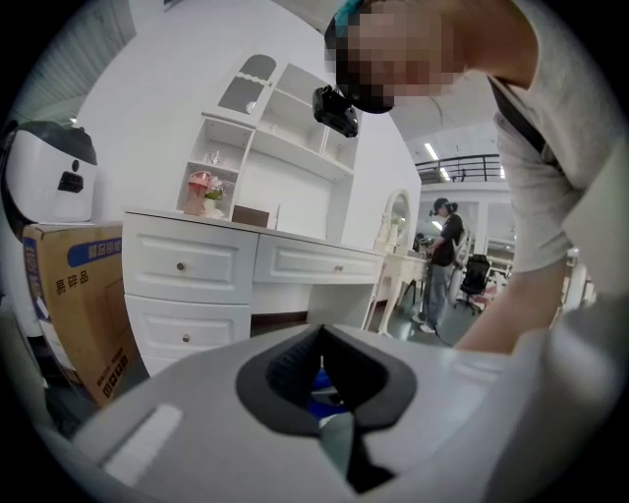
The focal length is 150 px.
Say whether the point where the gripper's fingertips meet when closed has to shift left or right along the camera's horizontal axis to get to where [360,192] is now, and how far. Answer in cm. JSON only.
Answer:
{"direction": "right", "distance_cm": 39.1}

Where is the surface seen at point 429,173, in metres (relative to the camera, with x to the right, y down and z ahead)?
(3.450, -2.512, 3.621)

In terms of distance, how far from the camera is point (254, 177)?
864 mm

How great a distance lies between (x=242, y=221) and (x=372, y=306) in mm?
1178

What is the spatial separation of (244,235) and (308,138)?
105.0cm

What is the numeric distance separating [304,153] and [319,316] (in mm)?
1180

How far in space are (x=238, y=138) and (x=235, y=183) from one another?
0.318 meters

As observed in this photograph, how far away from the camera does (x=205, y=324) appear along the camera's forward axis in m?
0.357

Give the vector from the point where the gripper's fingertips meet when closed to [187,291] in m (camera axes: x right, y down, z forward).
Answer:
(-0.368, 0.049, 0.211)

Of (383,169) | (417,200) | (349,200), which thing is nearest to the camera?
(349,200)

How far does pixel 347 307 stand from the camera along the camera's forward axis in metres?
0.902

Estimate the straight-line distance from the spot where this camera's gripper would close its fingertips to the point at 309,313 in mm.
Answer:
1260

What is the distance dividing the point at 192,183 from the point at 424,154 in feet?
19.853

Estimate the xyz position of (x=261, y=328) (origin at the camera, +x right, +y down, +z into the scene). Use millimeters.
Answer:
(-453, 597, 1068)

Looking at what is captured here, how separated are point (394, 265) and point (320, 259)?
3.327 feet

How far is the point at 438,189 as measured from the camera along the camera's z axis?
124.27 inches

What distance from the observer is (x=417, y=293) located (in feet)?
7.928

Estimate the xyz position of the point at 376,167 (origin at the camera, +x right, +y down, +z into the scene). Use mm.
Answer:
(624, -931, 1397)

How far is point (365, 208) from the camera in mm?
1413

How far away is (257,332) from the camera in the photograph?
1.009m

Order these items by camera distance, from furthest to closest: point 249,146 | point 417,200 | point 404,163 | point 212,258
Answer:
point 417,200
point 404,163
point 249,146
point 212,258

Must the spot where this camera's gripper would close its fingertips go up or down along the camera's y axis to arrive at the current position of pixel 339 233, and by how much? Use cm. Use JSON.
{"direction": "up", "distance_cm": 20.5}

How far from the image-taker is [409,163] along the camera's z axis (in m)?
1.751

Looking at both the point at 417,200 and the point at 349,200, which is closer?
the point at 349,200

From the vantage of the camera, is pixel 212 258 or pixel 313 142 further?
pixel 313 142

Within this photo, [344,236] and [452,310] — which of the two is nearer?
[344,236]

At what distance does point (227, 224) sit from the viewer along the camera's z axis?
1.148 ft
